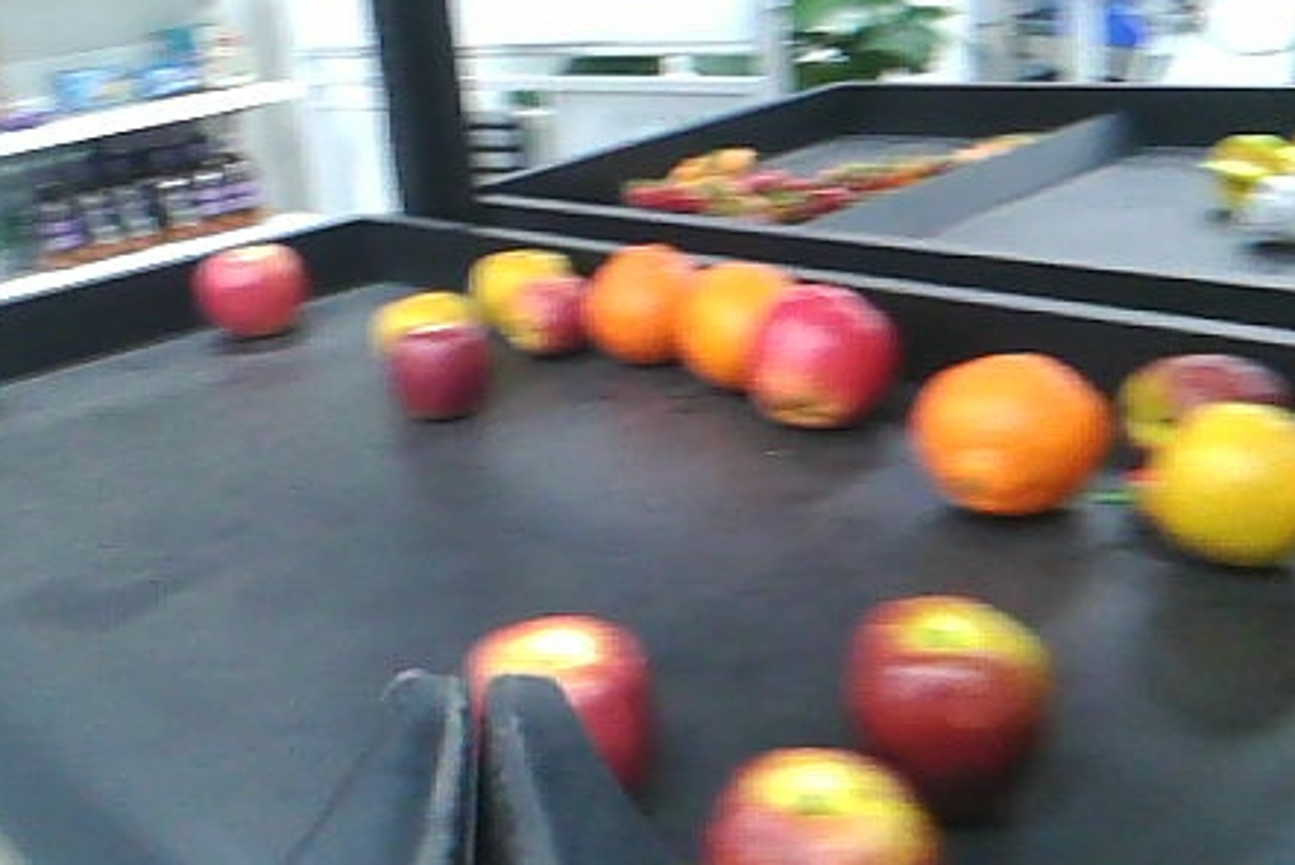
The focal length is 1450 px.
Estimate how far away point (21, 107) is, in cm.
312.3
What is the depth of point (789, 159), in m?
1.895
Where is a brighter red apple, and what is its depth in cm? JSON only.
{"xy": [824, 863], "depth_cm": 45.0}
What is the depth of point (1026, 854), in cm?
54.4
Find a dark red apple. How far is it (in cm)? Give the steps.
Pixel: (590, 658)
Edges: (487, 636), (648, 719)
Size in pixels = √((648 - 487)² + (719 - 636)²) = 181 px
Actual size ≈ 7.6 cm
Distance from the camera = focal length · actual size / size in pixels = 1450 · 7.6 / 181 = 60.9 cm
